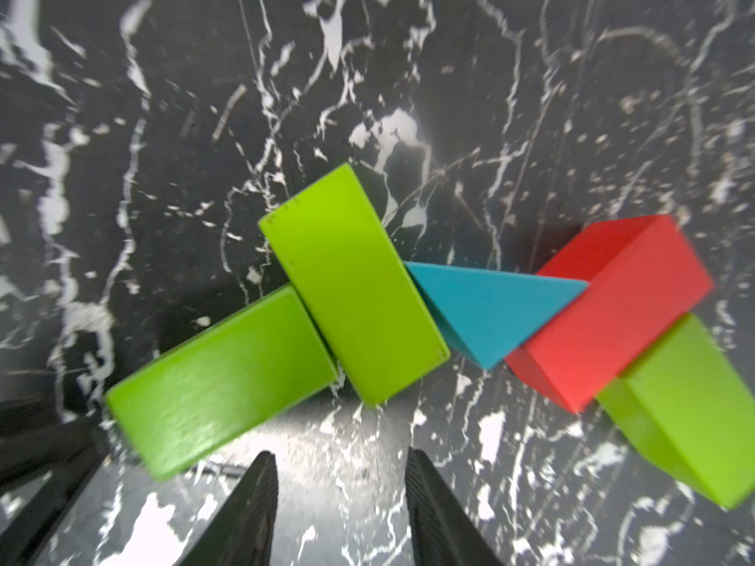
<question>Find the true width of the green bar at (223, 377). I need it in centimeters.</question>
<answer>roughly 3.0 centimeters</answer>
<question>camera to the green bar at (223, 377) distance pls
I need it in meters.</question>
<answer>Around 0.092 meters.</answer>
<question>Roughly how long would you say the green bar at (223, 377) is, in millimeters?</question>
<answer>close to 61 millimeters</answer>
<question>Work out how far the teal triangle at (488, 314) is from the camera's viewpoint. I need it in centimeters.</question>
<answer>I'd estimate 9.6 centimeters.</answer>
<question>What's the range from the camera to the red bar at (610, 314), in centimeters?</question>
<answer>Around 10.0 centimeters.</answer>
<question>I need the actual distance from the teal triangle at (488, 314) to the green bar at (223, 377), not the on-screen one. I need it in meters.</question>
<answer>approx 0.081 meters</answer>
